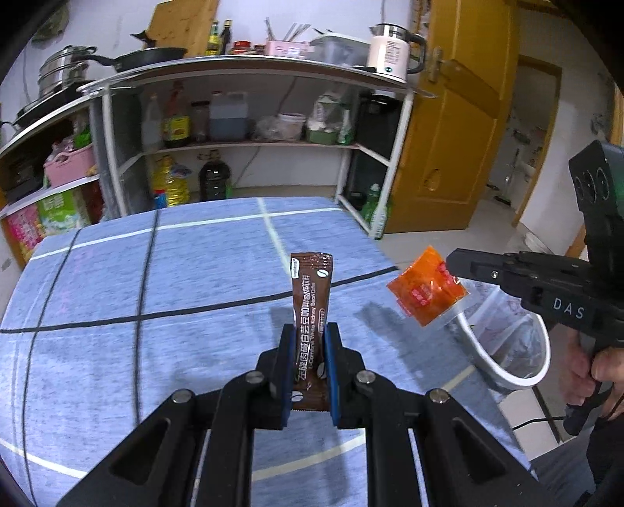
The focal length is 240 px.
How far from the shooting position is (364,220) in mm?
1122

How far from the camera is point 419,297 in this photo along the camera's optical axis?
0.548ft

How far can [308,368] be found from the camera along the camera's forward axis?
11.0cm

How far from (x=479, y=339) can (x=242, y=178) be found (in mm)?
1179

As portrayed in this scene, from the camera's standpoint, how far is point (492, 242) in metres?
1.379

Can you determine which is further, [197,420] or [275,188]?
[275,188]

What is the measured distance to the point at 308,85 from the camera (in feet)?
2.939

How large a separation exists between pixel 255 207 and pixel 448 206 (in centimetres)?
126.7

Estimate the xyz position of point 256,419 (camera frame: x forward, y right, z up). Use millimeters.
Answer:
(65, -17, -49)

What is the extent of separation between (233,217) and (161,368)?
235 millimetres

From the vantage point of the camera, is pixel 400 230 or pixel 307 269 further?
pixel 400 230

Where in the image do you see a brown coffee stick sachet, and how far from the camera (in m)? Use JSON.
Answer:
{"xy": [311, 300], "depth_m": 0.132}

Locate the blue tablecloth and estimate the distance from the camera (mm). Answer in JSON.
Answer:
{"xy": [156, 273], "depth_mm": 233}

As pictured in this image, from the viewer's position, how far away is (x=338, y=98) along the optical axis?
2.467ft

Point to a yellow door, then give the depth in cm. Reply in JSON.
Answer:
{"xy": [449, 137], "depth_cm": 88.6}

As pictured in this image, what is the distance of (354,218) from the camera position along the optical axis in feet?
3.951

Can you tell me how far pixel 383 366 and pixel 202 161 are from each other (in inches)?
41.85

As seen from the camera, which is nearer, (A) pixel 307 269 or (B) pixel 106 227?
(A) pixel 307 269

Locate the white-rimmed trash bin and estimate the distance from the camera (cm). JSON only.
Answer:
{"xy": [507, 343], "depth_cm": 33.9}

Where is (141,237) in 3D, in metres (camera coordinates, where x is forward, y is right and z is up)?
(0.274, -0.233, 0.042)

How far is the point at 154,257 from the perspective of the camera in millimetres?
250
